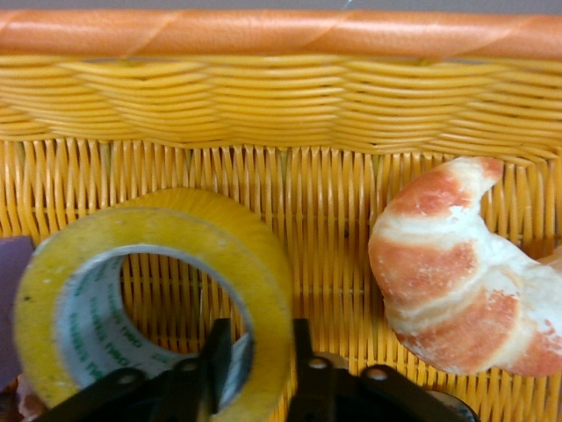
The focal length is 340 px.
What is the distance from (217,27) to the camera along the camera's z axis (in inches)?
3.66

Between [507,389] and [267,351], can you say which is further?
[507,389]

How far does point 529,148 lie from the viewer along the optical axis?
0.143m

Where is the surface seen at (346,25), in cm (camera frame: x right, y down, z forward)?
(1.7, -5.1, 9.2)

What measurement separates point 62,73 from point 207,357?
10.9 centimetres

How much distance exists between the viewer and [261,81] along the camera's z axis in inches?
4.35

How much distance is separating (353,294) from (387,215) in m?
0.055

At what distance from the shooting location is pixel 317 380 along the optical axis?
10.7 cm

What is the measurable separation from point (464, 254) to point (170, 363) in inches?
5.96

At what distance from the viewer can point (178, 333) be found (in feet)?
0.619

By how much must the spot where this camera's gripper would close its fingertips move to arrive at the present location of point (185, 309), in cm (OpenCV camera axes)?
(-4.2, -0.7, 2.0)

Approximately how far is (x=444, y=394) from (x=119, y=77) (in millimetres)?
209

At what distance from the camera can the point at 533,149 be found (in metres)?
0.143

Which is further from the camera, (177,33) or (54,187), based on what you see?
(54,187)

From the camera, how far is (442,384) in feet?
0.613

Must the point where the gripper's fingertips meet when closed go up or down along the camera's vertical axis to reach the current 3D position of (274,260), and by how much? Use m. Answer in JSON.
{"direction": "up", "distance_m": 0.040}

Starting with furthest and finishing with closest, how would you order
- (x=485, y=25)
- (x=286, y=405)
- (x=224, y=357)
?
(x=286, y=405)
(x=224, y=357)
(x=485, y=25)

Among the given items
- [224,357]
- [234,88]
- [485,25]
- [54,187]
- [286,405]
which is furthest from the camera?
[286,405]

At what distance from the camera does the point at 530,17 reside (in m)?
0.092

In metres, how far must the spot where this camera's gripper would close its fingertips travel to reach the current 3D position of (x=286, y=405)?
0.059

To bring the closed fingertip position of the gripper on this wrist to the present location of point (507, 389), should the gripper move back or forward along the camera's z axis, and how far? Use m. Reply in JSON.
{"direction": "forward", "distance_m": 0.019}

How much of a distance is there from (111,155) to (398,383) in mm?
159

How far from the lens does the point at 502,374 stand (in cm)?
18.2

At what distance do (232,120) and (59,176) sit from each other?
9.8cm

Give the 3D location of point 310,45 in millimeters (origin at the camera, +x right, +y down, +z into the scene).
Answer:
(8, -47, 95)

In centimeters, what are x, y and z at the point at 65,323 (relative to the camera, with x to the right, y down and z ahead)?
(-8.5, 4.3, 13.2)

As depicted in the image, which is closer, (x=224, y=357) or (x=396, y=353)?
(x=224, y=357)
